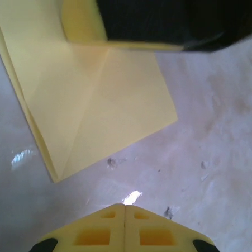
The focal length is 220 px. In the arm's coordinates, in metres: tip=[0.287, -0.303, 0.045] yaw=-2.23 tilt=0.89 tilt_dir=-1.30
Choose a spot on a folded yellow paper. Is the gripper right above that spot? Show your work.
Folded yellow paper: pixel (99, 106)
Where the gripper would land: (93, 210)
Gap right in the image ~ 0.000 m
Gap up in the image ~ 0.057 m
Image right, in the arm's axes = (cos(yaw), sin(yaw)) = (cos(-2.23), sin(-2.23)) = (-0.612, -0.790)
Image up, in the arm's axes = (-sin(yaw), cos(yaw)) = (0.790, -0.612)
Move = gap right * image right + gap up * image up = 0.000 * (-0.612, -0.790) + 0.057 * (0.790, -0.612) = (0.045, -0.035) m
Target = tip + move = (0.287, -0.303) + (0.045, -0.035) = (0.332, -0.338) m
Distance to move = sqrt(0.045**2 + (-0.035)**2) = 0.057 m
Lined up (within 0.02 m)? 0.057 >= 0.02, so no
